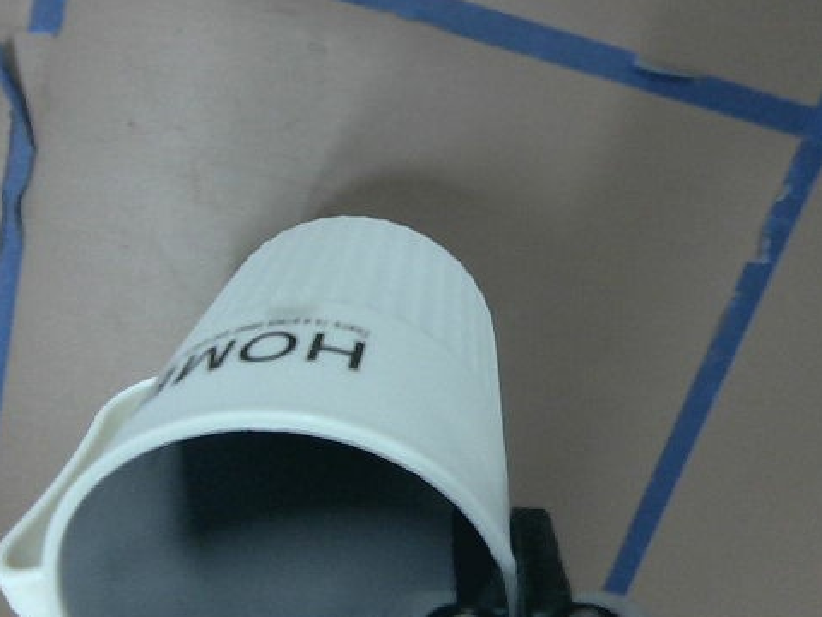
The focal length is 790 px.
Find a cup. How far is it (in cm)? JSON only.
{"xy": [302, 470], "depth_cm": 21.1}
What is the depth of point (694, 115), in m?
0.249
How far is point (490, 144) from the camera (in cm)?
25.3
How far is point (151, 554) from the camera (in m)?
0.161
